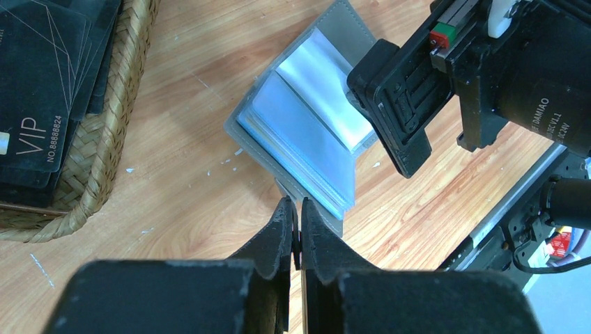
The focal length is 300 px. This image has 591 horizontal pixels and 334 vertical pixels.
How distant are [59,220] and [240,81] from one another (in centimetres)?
13.6

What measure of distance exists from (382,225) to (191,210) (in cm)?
16.8

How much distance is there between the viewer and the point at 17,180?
152mm

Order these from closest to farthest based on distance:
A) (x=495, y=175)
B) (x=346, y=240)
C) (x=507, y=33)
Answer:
(x=507, y=33) → (x=346, y=240) → (x=495, y=175)

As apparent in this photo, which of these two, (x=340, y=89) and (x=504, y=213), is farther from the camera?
(x=504, y=213)

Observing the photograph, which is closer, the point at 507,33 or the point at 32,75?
the point at 507,33

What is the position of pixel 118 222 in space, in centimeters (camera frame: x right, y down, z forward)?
(-11.2, 3.2, 18.3)

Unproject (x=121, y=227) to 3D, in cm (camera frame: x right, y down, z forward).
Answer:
(-11.1, 3.6, 18.4)

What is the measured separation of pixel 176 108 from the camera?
0.640 ft

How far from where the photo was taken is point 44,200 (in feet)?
0.53

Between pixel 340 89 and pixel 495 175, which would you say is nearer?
pixel 340 89

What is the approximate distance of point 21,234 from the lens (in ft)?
0.37

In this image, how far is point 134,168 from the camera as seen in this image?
0.610 feet

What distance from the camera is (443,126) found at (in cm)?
30.8

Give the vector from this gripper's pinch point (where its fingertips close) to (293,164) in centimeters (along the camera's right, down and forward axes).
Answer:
(-0.3, -2.1, 2.7)

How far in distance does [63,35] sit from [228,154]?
0.360ft

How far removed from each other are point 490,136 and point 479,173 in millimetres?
208

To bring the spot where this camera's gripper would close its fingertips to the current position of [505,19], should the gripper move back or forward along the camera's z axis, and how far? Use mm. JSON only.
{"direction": "back", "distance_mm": 43}

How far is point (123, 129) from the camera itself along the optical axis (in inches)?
6.11

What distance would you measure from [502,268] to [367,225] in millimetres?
222

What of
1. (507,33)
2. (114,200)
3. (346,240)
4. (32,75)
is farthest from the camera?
(346,240)

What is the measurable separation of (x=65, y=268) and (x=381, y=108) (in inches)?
7.66

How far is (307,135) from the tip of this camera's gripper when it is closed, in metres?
0.06

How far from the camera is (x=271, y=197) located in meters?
0.23

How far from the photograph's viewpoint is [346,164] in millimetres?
213

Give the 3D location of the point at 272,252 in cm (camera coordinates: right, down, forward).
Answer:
(-0.8, 2.3, 8.2)

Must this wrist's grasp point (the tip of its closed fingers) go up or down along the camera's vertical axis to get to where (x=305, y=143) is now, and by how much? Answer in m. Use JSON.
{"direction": "up", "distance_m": 0.034}
